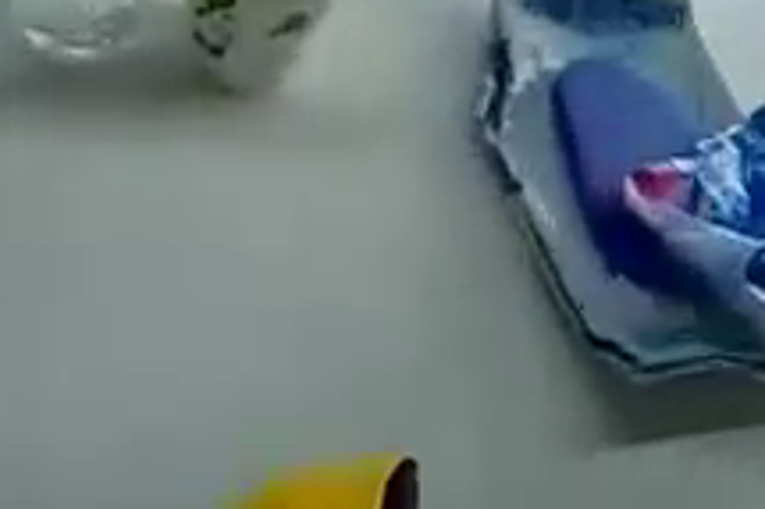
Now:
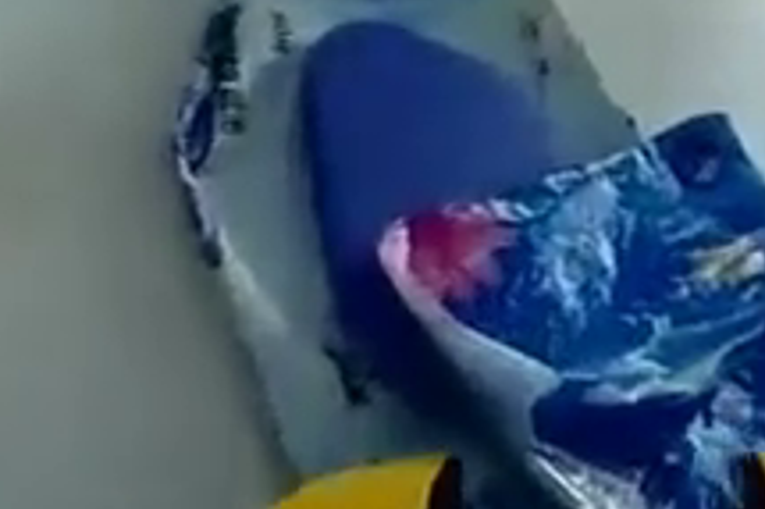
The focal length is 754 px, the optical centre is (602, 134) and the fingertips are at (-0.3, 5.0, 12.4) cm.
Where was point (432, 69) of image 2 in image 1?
[635, 93]
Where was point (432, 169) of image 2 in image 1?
[638, 150]
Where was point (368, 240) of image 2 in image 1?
[611, 187]
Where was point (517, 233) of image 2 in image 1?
[692, 178]
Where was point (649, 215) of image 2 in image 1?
[759, 163]
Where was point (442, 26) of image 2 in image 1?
[639, 65]
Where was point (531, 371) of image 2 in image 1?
[740, 243]
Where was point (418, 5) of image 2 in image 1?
[621, 47]
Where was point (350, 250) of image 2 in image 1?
[596, 195]
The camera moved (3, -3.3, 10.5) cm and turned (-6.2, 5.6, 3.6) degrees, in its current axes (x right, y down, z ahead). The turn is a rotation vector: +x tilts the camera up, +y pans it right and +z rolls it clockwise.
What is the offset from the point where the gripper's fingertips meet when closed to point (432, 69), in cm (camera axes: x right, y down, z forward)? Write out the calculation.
Match in image 1: (635, 93)
Lens distortion: small
Corrected for the turn = (635, 93) rotated by (6.2, -5.6, -3.6) degrees = (556, 11)
Parallax in x = 556 - 432 = 124 px
Pixels from centre = 556 - 602 = -46 px
Depth = (focal length * move right - pixels from centre * move ahead) / parallax = (754 * 3 - (-46) * 10.5) / 124 = (2262 - (-483)) / 124 = 2745 / 124 = 22.1 cm
Right of the camera = (x - centre x) * depth / focal length = (432 - 602) * 22.1 / 754 = -5.0 cm
Down from the camera = (y - centre y) * depth / focal length = (69 - 134) * 22.1 / 754 = -1.9 cm
Offset = (right, down, depth) - fingertips = (-5.0, -1.9, 22.1) - (-0.3, 5.0, 12.4) = (-4.7, -6.9, 9.7) cm
Would closing now pinch that exact spot? no
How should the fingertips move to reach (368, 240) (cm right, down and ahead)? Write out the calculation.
Match in image 1: (611, 187)
Lens distortion: small
Corrected for the turn = (611, 187) rotated by (6.2, -5.6, -3.6) degrees = (538, 107)
Parallax in x = 538 - 368 = 170 px
Pixels from centre = 538 - 602 = -64 px
Depth = (focal length * move right - pixels from centre * move ahead) / parallax = (754 * 3 - (-64) * 10.5) / 170 = (2262 - (-672)) / 170 = 2934 / 170 = 17.3 cm
Right of the camera ≈ -5.6 cm
Down from the camera ≈ 2.5 cm
Offset = (right, down, depth) - fingertips = (-5.6, 2.5, 17.3) - (-0.3, 5.0, 12.4) = (-5.3, -2.5, 4.9) cm
Would closing now pinch that exact spot? no
